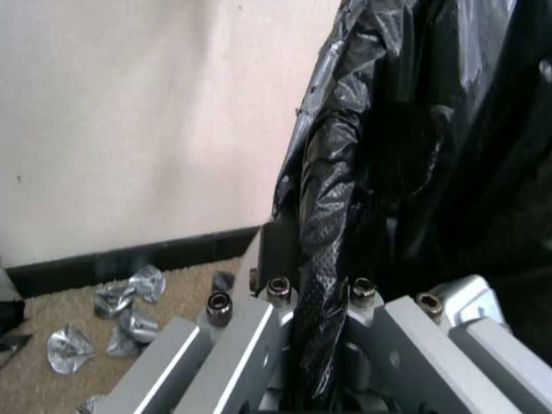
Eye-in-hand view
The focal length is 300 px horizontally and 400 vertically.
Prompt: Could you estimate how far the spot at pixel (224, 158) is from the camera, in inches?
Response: 18.3 inches

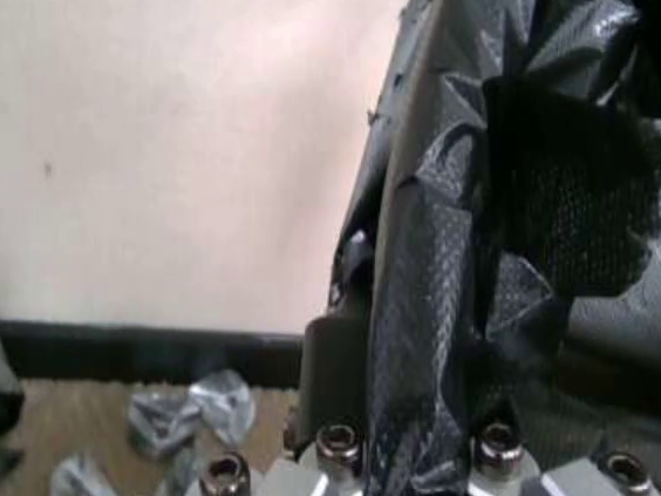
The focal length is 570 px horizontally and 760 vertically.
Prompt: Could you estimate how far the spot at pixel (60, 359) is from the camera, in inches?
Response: 18.5 inches

